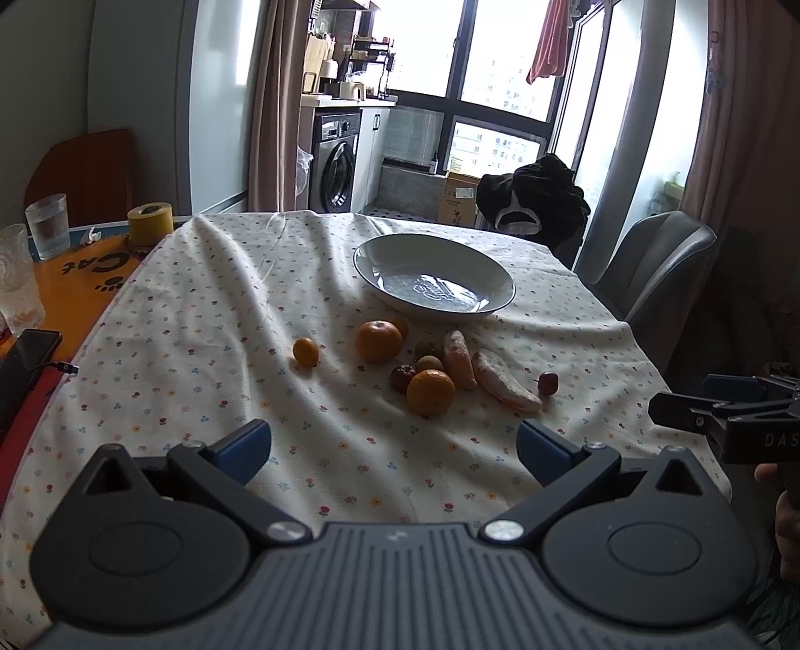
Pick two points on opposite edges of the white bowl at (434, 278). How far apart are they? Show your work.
True span ≈ 20.3 cm
Opposite edges: (353, 260), (514, 296)
Span in the image = sqrt((514 - 353)^2 + (296 - 260)^2) = 165 px
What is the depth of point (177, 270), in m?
0.437
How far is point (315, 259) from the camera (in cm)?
51.0
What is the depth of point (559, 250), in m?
1.387
